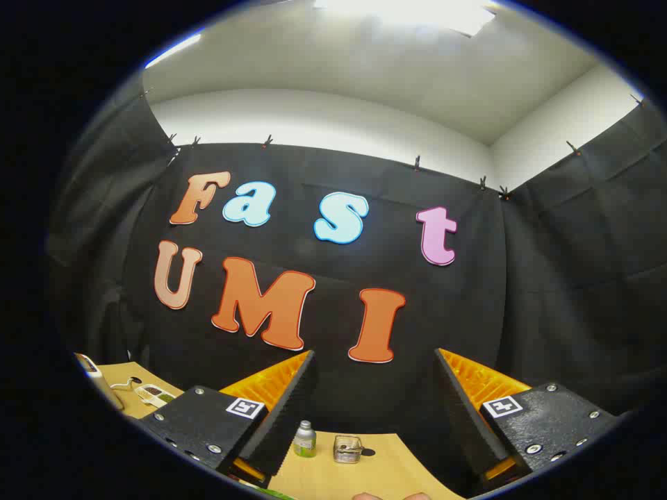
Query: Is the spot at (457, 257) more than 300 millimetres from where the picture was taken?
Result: yes
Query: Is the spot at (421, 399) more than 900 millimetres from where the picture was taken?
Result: no
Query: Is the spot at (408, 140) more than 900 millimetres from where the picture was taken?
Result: yes
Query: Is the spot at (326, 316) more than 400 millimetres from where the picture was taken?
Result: yes
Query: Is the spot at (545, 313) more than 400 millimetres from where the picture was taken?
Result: yes
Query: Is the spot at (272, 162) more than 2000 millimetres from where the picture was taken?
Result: no
